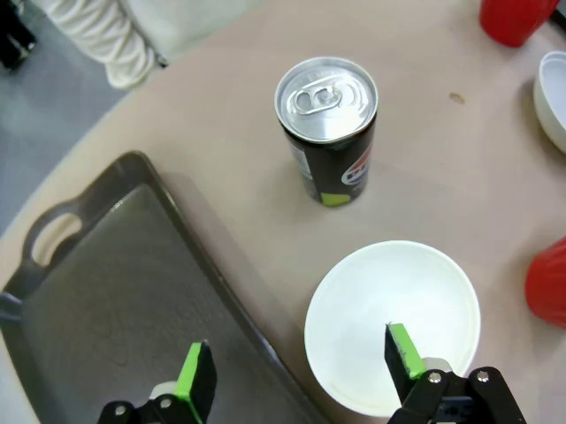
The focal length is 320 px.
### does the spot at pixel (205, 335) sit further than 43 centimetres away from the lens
nope

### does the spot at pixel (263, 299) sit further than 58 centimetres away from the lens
nope

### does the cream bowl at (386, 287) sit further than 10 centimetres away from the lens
yep

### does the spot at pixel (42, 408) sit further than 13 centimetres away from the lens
yep

